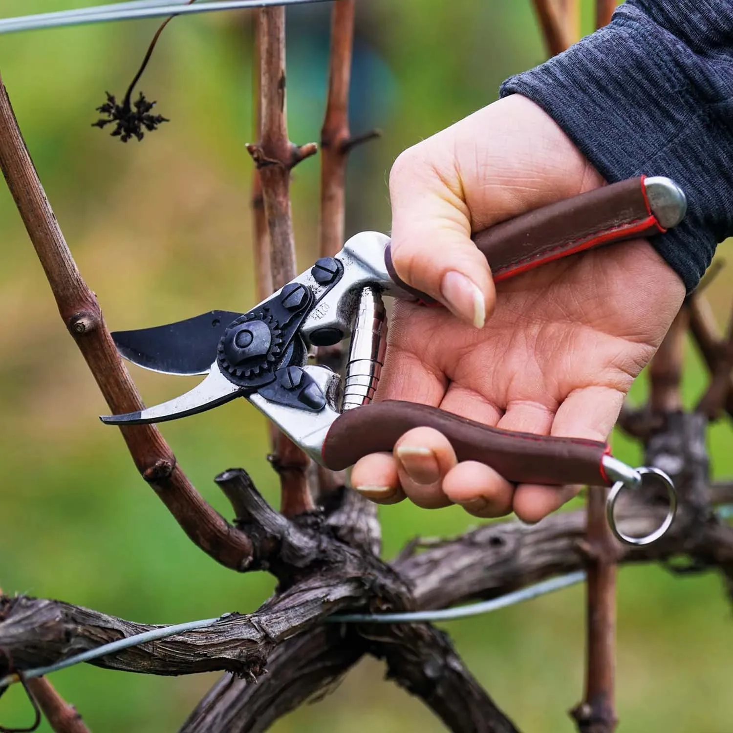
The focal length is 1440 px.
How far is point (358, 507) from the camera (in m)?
0.58
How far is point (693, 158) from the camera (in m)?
0.52
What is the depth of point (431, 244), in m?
0.47
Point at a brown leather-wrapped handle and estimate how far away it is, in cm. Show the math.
Pixel: (563, 228)
Edge pixels: (396, 281), (681, 193)
Apparent size = sqrt((681 - 396)^2 + (281 - 193)^2) = 298 px
Physical size: about 10.2 cm
Distance from the camera = focal length * physical size / apparent size = 1440 * 10.2 / 298 = 49.3 cm
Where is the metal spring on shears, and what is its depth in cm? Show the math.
Pixel: (365, 350)
Edge pixels: (356, 406), (375, 290)
Apparent size = sqrt((375 - 356)^2 + (406 - 290)^2) = 118 px
Physical size: about 4.1 cm
Distance from the camera = focal length * physical size / apparent size = 1440 * 4.1 / 118 = 50.0 cm
